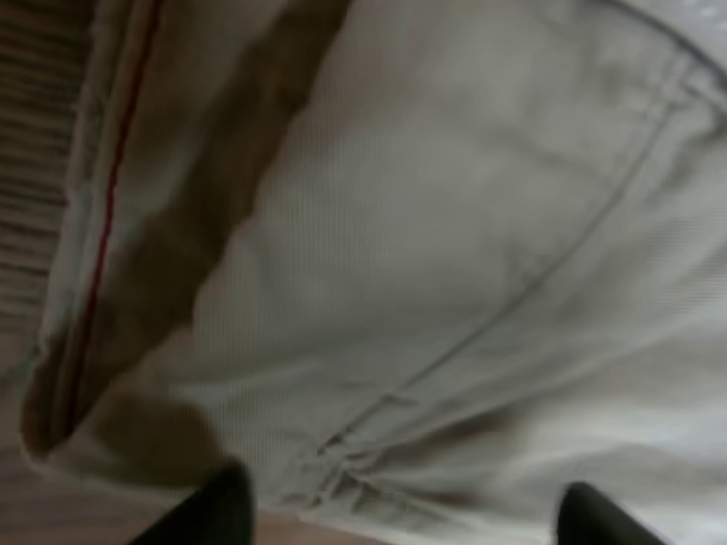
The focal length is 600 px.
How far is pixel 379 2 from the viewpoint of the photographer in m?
0.085

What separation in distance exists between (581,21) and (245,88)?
0.170 ft

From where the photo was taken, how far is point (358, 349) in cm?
11.7

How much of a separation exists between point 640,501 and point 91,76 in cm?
15.7

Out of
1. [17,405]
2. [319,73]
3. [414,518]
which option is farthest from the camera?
[414,518]

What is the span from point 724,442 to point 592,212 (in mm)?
84

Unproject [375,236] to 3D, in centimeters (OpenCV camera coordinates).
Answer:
(0.2, -0.6, 10.4)

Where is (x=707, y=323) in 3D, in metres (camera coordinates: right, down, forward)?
(0.075, 0.011, 0.125)

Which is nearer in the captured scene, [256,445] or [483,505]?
[256,445]

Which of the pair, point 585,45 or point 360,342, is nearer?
point 585,45

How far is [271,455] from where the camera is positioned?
0.415 ft

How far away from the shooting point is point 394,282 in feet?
0.361

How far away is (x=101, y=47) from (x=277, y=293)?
45 mm

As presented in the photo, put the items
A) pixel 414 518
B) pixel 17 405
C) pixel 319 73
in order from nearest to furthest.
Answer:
pixel 319 73, pixel 17 405, pixel 414 518

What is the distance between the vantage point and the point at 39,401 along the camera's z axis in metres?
0.115

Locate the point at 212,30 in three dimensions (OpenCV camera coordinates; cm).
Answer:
(-2.1, -3.4, 8.7)

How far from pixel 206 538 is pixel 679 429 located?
0.386ft

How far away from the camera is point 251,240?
0.102m

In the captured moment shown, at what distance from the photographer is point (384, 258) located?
107mm

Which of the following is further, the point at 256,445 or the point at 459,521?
the point at 459,521

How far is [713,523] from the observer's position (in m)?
0.163

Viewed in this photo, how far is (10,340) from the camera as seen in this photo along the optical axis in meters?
0.108

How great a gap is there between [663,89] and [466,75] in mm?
35
